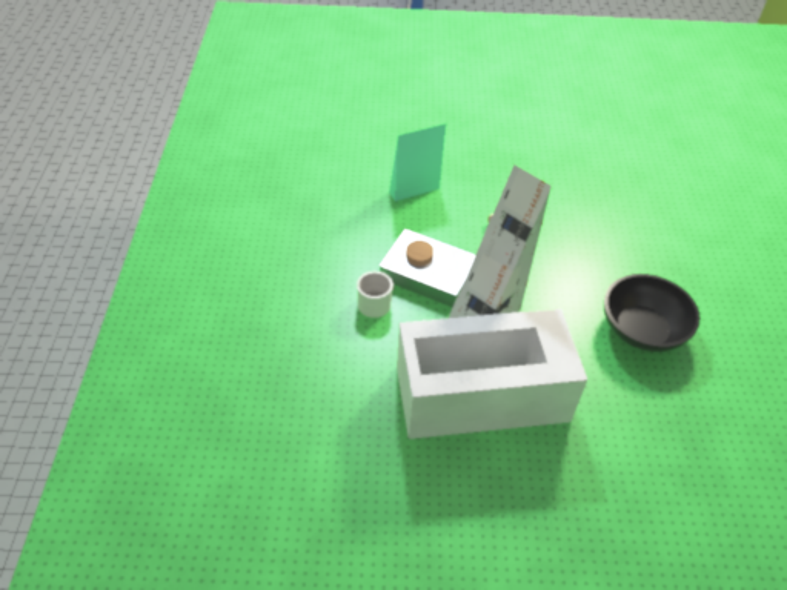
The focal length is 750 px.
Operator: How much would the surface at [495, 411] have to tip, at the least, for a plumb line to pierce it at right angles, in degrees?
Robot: Approx. 90 deg.
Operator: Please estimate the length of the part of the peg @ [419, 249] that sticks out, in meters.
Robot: Approx. 0.008 m.
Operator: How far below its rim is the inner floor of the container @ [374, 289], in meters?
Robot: Approx. 0.027 m.
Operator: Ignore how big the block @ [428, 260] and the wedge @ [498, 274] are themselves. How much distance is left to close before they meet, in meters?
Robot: Approx. 0.008 m.
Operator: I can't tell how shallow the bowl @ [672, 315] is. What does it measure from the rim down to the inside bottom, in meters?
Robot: Approx. 0.026 m.
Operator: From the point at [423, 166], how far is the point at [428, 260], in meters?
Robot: Approx. 0.130 m.
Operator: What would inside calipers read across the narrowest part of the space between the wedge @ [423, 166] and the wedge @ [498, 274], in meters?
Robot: Approx. 0.155 m.
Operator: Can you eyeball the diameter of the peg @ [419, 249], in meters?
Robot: Approx. 0.029 m.
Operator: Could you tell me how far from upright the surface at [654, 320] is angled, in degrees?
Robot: Approx. 89 deg.
